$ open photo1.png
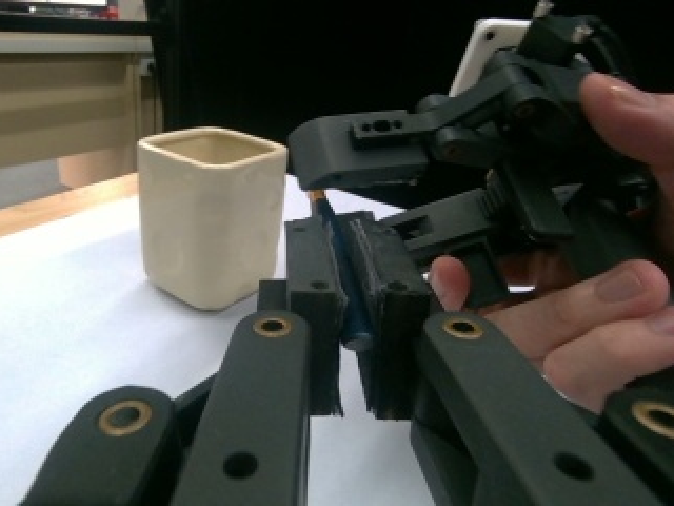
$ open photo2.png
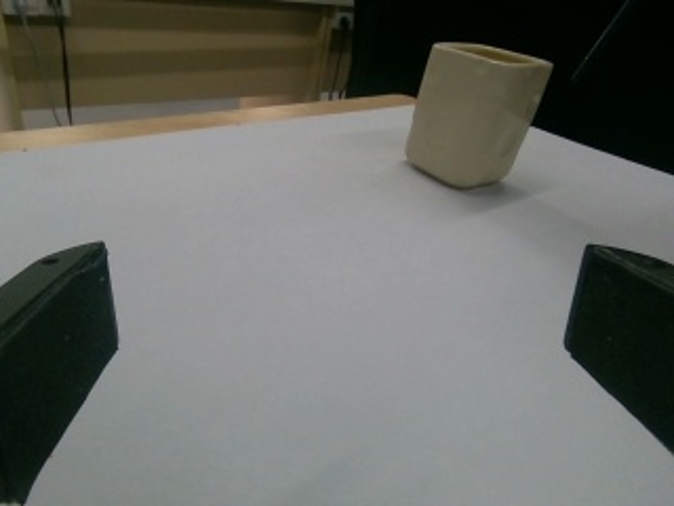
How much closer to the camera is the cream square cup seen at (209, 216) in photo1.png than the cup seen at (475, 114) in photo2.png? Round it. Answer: 9 cm
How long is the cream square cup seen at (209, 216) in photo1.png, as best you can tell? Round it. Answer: 14 cm
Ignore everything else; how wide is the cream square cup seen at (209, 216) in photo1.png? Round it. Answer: 10 cm
